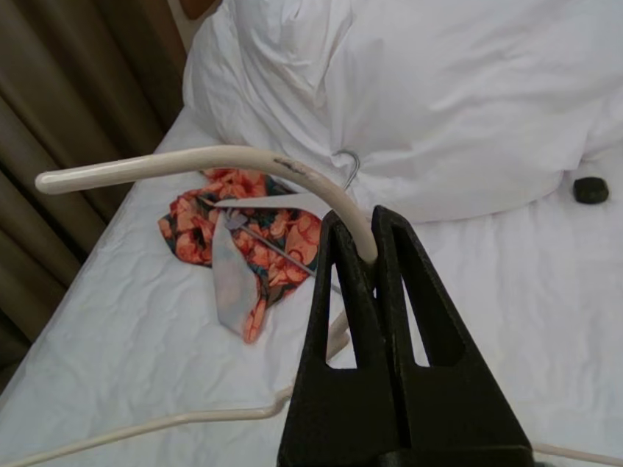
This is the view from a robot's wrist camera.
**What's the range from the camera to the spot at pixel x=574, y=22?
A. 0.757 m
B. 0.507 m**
A. 0.757 m

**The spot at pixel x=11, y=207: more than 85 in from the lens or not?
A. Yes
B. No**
B. No

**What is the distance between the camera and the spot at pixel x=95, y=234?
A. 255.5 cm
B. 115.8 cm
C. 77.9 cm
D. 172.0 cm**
D. 172.0 cm

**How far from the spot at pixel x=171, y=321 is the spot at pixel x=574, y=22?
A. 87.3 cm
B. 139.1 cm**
A. 87.3 cm

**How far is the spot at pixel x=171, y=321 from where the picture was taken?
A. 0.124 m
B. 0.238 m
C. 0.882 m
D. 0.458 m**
C. 0.882 m

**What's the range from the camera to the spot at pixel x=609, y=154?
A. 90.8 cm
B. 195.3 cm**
A. 90.8 cm

